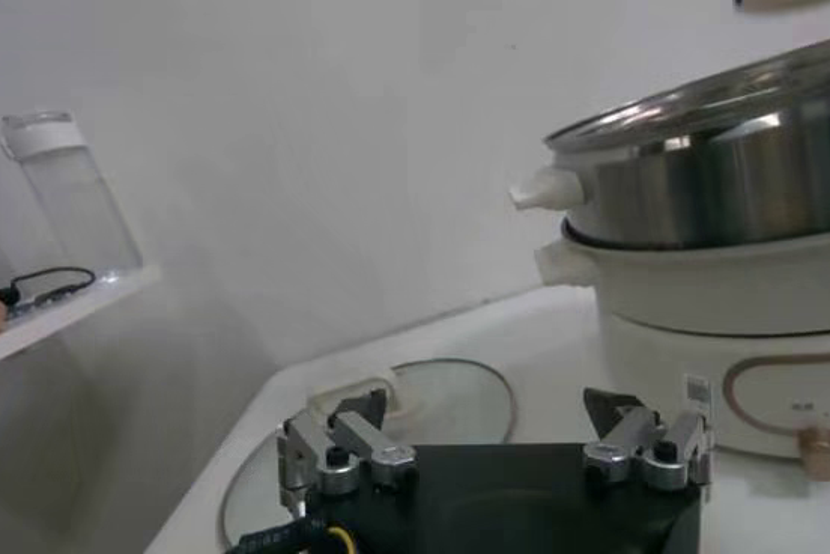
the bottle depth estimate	21.8 in
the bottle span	7.8 in
